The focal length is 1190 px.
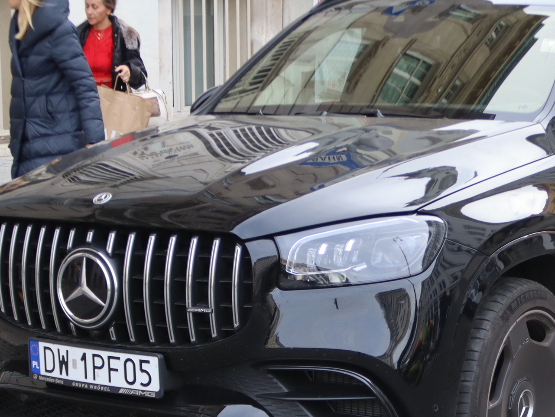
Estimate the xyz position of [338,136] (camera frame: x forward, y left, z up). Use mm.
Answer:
(3890, -199, 237)

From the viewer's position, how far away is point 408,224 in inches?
127

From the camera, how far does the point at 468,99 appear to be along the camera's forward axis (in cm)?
417

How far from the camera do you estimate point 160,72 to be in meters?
13.5

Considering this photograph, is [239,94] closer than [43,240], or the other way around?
[43,240]

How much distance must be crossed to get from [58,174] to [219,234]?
2.86 ft

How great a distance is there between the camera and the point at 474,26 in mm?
4431

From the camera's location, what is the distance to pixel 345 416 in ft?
10.5

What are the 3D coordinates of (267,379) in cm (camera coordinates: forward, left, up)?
(318, 3, -46)

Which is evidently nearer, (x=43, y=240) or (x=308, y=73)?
(x=43, y=240)

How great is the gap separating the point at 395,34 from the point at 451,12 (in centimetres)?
23

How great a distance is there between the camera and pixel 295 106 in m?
4.52

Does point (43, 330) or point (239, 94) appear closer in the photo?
point (43, 330)

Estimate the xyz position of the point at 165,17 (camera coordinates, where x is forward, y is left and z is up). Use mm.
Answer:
(13560, 1251, 2147)

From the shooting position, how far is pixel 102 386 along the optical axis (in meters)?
3.38

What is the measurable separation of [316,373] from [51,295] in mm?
839

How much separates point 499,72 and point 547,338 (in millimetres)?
1070

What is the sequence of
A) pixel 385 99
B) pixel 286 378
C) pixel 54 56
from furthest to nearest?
1. pixel 54 56
2. pixel 385 99
3. pixel 286 378

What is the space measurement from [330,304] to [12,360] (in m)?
1.07

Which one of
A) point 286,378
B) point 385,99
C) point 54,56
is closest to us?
point 286,378

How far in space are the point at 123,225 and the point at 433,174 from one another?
0.90 meters

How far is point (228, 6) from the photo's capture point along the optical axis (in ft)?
48.2

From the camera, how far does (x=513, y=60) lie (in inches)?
167
